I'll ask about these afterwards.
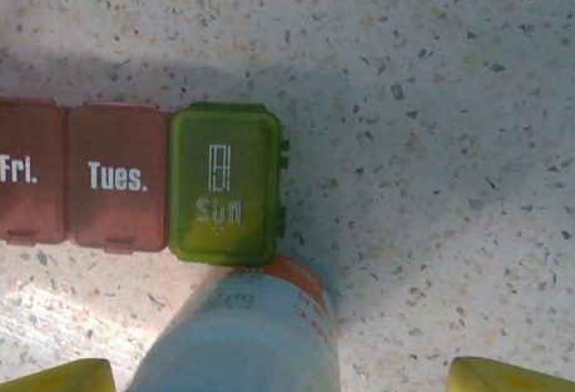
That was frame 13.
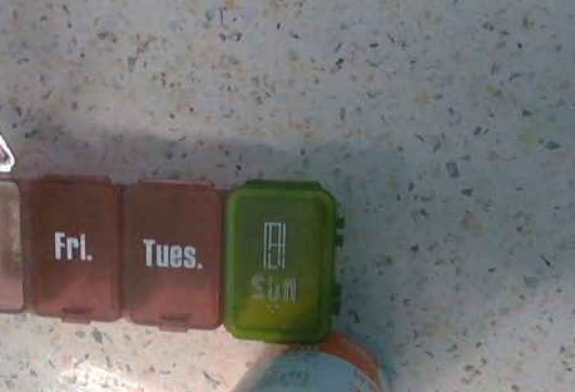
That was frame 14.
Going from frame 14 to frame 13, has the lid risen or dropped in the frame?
Risen.
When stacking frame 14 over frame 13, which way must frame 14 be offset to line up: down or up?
Up.
